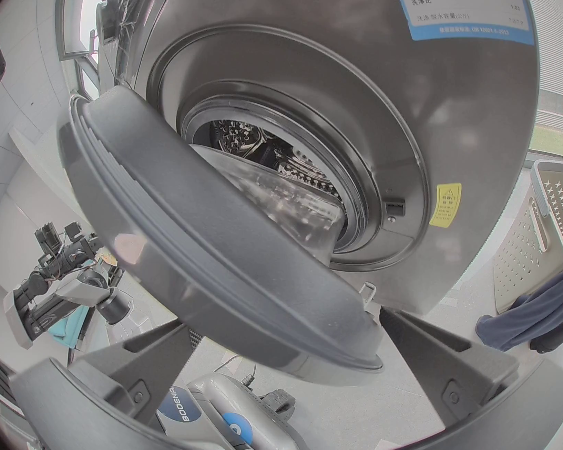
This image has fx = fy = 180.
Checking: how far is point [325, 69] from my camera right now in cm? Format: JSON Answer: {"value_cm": 8.2}
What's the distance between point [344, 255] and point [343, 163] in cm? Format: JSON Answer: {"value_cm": 20.8}
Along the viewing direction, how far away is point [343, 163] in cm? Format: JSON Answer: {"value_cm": 14.6}
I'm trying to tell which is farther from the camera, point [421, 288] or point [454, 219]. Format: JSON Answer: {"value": "point [421, 288]"}
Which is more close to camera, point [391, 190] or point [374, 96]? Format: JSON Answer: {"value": "point [374, 96]"}
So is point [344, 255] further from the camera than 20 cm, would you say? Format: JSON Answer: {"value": true}
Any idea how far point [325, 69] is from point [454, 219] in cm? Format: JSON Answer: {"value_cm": 15.3}
